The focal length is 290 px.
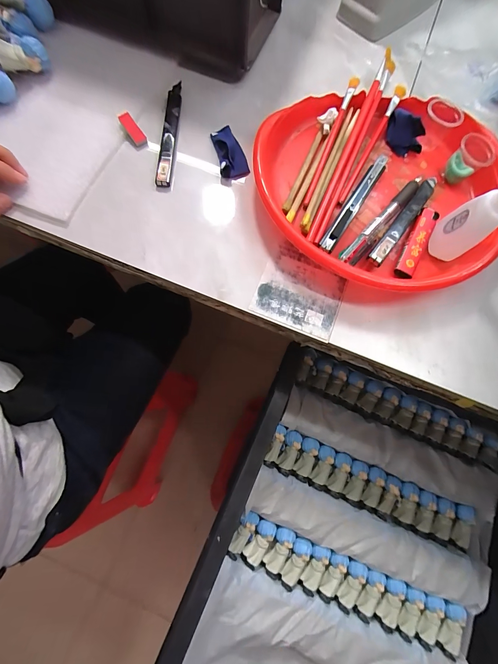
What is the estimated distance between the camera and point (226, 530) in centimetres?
35.0

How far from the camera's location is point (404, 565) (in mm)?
401

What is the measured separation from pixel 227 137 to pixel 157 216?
0.387 feet

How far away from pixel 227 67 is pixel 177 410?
72.0 cm

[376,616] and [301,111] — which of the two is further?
[376,616]

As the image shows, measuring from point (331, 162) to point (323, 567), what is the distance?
20.35 inches

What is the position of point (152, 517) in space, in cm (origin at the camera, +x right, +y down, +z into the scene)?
(-29.0, 55.5, 86.4)

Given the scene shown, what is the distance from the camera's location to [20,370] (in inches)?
15.53

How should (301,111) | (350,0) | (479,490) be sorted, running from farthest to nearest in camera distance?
(479,490)
(350,0)
(301,111)

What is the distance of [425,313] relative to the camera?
279 mm

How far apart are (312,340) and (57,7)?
485 millimetres

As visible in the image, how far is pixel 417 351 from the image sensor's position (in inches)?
10.59

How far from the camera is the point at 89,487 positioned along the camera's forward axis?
39.6 cm

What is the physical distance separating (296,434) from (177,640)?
0.891 ft

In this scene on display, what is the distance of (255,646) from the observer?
37.0cm

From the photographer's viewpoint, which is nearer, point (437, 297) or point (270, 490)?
point (437, 297)

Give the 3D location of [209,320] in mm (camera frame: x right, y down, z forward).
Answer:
(-143, -44, 1054)

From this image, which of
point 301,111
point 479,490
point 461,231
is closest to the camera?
point 461,231

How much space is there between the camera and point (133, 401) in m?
0.436

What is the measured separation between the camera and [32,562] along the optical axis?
0.800 metres

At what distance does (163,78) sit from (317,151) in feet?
0.683

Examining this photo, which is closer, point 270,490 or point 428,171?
point 428,171

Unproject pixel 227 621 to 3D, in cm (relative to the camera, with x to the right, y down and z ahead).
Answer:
(-2.7, 36.8, 36.7)
